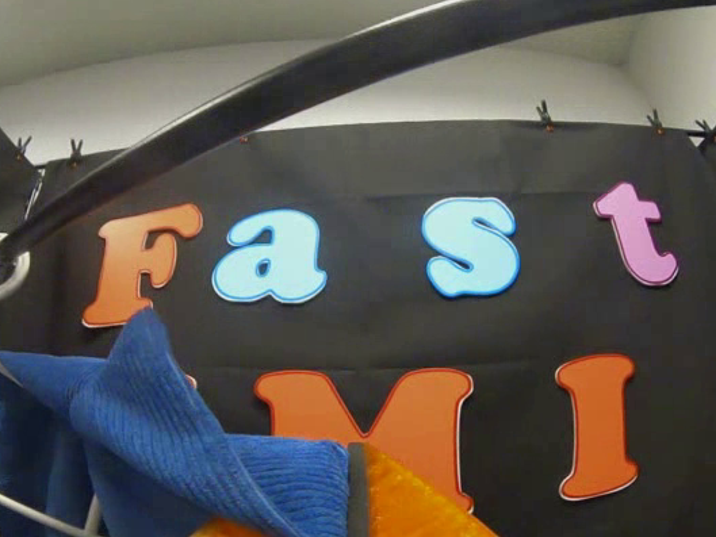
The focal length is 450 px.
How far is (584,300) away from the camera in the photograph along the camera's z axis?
803 millimetres

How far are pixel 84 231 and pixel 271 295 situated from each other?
60.2 centimetres

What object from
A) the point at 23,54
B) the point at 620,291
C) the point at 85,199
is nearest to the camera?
the point at 85,199

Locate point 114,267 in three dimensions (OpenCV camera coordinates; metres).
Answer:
(-0.588, 0.000, 0.937)

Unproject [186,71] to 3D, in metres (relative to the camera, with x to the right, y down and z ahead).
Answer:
(-0.728, -0.963, 1.586)

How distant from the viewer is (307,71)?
12.0 centimetres

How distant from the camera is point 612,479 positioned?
619mm

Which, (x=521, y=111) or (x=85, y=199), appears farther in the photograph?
(x=521, y=111)

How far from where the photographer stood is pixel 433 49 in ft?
0.361

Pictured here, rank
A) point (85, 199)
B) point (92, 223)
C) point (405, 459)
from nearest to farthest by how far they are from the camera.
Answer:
1. point (85, 199)
2. point (405, 459)
3. point (92, 223)

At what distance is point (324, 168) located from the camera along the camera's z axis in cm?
105.0

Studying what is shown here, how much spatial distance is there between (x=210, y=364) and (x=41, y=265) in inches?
24.99

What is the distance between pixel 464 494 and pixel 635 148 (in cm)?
111.3

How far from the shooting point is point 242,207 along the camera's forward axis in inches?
39.32

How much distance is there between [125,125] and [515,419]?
1.639 meters

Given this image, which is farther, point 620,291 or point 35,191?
point 35,191

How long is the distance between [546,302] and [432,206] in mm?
347

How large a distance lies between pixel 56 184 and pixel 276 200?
0.775 m

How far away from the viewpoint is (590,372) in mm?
728

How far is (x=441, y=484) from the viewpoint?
654mm

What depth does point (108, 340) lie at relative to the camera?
840mm

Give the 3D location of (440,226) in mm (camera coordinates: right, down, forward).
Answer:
(179, -101, 923)

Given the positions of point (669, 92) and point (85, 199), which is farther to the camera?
point (669, 92)
